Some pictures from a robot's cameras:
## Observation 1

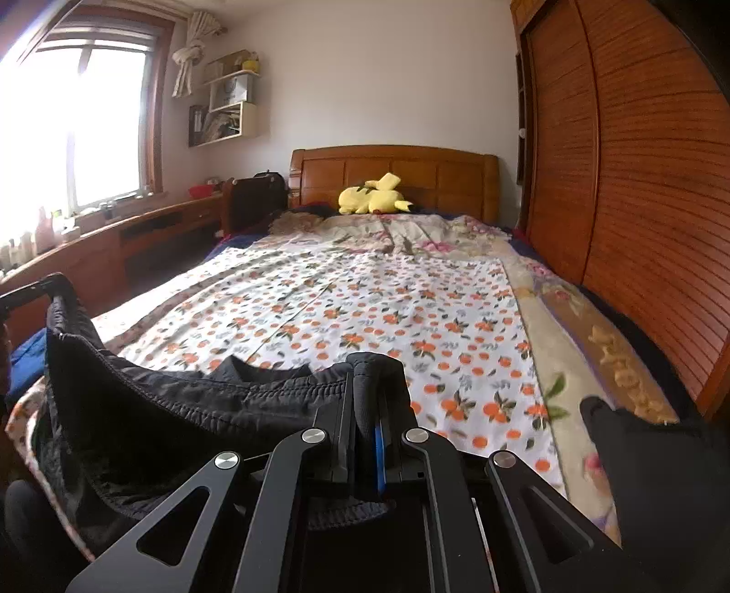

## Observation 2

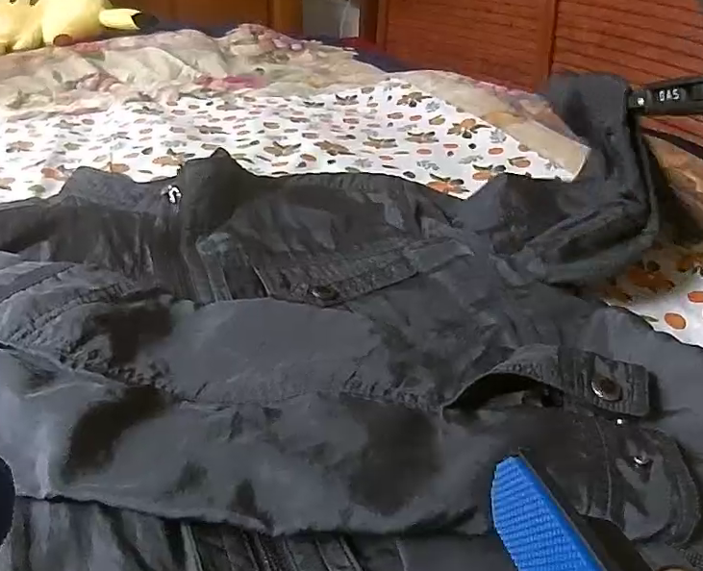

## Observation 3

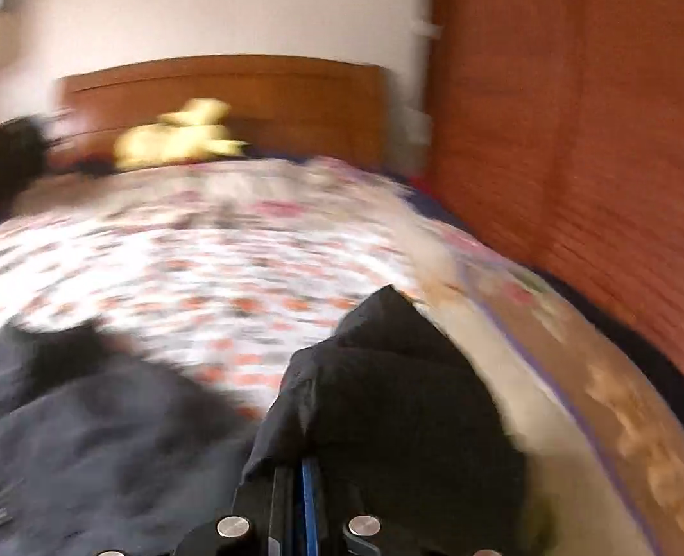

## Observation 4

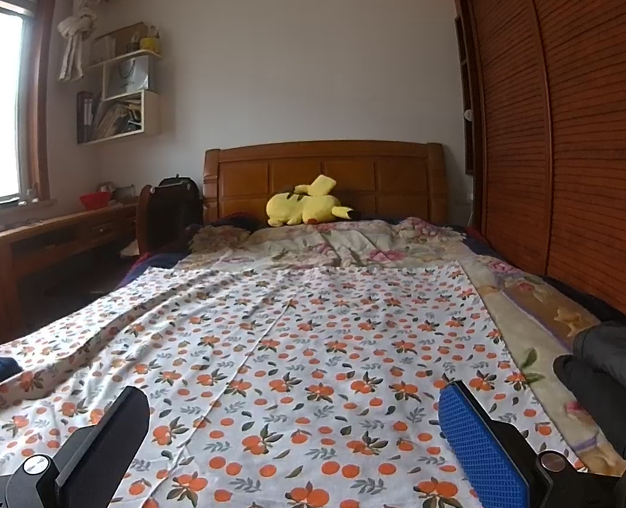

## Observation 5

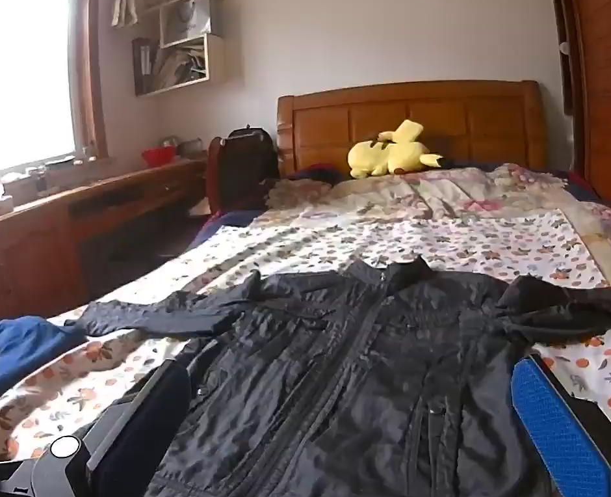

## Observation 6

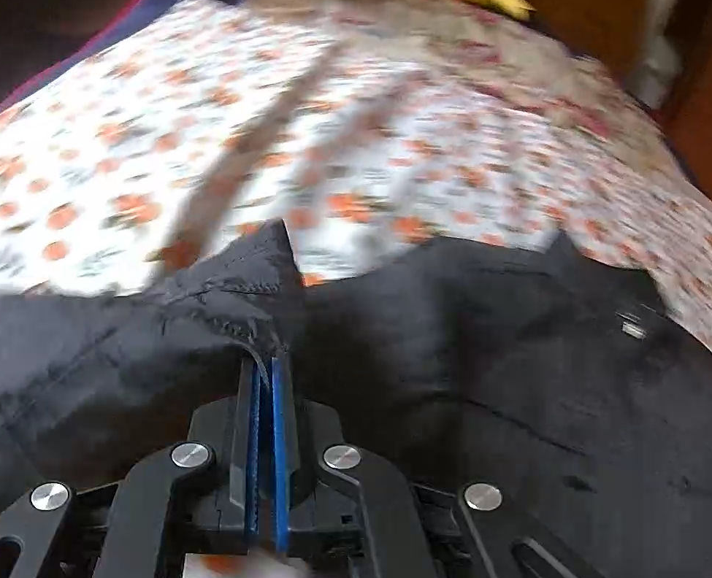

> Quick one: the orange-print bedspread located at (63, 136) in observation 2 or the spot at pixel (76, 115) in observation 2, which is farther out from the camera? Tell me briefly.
It would be the spot at pixel (76, 115) in observation 2.
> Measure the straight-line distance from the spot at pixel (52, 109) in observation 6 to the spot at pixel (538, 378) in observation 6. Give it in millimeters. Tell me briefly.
Somewhere around 556 millimeters.
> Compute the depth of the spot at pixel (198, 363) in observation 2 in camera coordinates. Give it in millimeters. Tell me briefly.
Maybe 307 millimeters.
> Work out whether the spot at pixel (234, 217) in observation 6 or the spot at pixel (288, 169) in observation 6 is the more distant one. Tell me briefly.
It would be the spot at pixel (288, 169) in observation 6.
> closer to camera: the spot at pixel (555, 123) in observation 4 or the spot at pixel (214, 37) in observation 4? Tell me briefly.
Pretty sure it's the spot at pixel (555, 123) in observation 4.
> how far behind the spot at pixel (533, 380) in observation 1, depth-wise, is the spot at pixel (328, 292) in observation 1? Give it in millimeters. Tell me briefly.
About 372 millimeters.
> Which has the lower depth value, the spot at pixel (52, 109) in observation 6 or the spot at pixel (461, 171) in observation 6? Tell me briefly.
The spot at pixel (52, 109) in observation 6, it seems.
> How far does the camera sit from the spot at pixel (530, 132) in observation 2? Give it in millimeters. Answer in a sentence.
The camera is 770 millimeters from the spot at pixel (530, 132) in observation 2.
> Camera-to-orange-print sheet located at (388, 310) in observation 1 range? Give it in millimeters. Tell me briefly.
Somewhere near 657 millimeters.
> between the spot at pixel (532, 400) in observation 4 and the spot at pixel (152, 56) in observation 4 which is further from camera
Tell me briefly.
That's the spot at pixel (152, 56) in observation 4.
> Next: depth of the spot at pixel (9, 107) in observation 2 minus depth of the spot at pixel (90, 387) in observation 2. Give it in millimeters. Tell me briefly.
Around 706 millimeters, I think.
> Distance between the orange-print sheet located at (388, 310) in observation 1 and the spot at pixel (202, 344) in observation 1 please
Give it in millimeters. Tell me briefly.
Estimated: 428 millimeters.
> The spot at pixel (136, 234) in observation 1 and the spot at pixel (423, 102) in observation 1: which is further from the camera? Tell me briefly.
The spot at pixel (423, 102) in observation 1, by depth.
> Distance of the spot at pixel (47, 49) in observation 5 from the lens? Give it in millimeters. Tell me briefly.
Approximately 1685 millimeters.
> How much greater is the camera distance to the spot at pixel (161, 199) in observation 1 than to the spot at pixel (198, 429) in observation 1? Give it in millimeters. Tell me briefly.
Around 1421 millimeters, I think.
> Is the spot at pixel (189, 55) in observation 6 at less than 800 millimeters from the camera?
yes
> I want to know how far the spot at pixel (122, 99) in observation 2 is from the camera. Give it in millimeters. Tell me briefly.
Approximately 987 millimeters.
